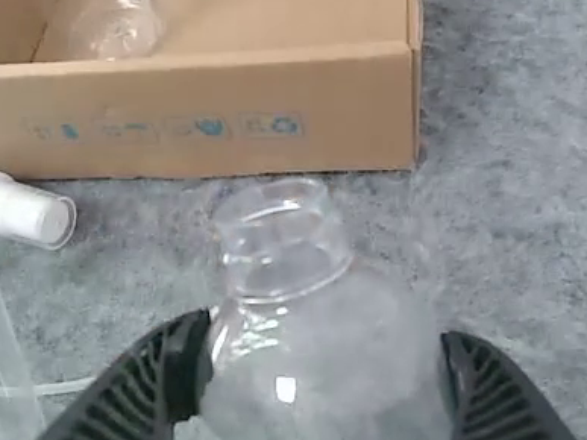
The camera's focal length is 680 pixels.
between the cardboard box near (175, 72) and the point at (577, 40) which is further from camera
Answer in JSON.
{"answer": "point at (577, 40)"}
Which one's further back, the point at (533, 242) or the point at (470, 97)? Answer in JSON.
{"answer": "point at (470, 97)"}
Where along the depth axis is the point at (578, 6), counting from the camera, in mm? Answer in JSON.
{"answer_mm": 315}
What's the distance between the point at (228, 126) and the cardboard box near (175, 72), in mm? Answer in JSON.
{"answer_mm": 32}
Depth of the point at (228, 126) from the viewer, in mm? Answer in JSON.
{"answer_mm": 247}
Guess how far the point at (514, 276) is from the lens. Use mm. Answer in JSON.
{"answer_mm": 252}
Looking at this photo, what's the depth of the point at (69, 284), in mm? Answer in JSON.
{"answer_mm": 269}
